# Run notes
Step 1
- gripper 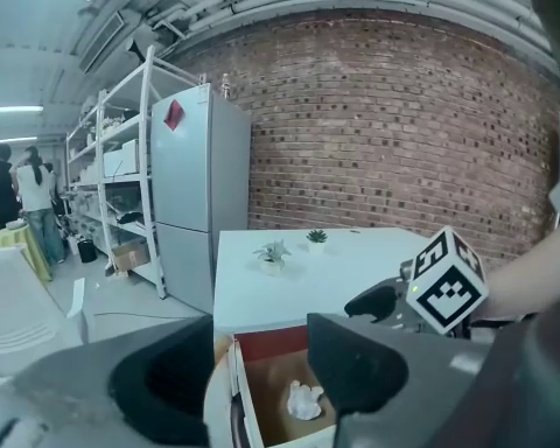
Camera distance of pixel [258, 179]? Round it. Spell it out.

Fifty-three inches

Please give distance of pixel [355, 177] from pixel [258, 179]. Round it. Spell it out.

Twenty-eight inches

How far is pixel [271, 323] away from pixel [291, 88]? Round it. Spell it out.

Fifty-six inches

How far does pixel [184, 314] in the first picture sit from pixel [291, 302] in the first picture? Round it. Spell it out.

Forty-three inches

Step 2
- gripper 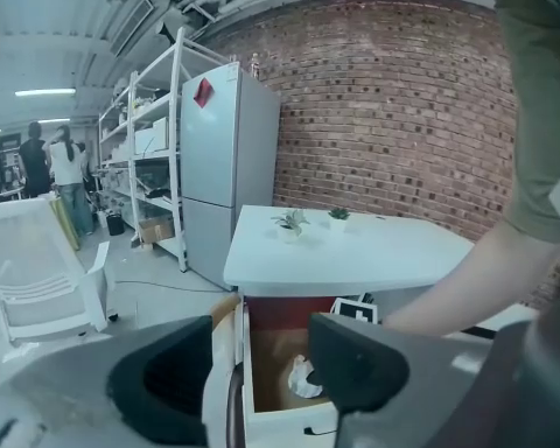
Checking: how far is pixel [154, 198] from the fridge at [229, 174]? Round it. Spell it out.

Thirty-five inches

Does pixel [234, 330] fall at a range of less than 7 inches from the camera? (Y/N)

N

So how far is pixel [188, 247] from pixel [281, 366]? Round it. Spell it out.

Forty-six inches

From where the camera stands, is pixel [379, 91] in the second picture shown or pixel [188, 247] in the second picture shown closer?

Pixel [379, 91] in the second picture shown

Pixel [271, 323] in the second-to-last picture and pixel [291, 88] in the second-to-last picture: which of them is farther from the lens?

Pixel [291, 88] in the second-to-last picture

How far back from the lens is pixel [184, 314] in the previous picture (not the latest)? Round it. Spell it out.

Forty-two inches

